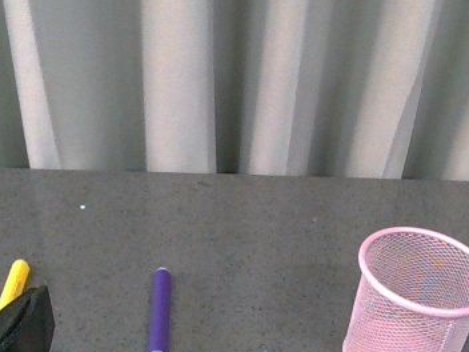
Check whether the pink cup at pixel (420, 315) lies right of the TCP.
yes

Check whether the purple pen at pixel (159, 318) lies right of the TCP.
no

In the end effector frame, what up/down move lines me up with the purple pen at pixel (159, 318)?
23.2 centimetres down

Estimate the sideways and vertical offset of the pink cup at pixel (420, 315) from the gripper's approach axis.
11.6 centimetres right, 15.2 centimetres down

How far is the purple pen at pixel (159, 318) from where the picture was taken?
43.2 centimetres

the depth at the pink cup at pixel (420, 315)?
31.9 centimetres

